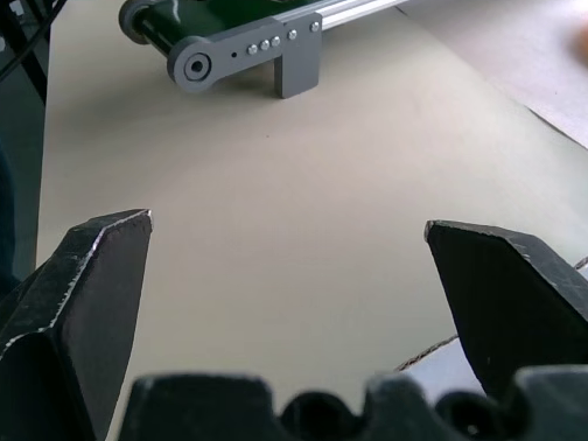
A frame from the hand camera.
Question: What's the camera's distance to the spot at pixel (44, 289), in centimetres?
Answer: Roughly 6.2 cm

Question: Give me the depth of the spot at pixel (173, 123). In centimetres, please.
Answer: Roughly 35.2 cm

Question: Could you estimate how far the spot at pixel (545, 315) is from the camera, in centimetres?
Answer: Roughly 7.0 cm

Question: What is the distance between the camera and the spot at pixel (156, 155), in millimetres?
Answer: Roughly 322 mm

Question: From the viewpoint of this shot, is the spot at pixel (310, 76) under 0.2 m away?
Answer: Nope

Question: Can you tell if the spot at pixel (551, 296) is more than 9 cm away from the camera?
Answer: Nope

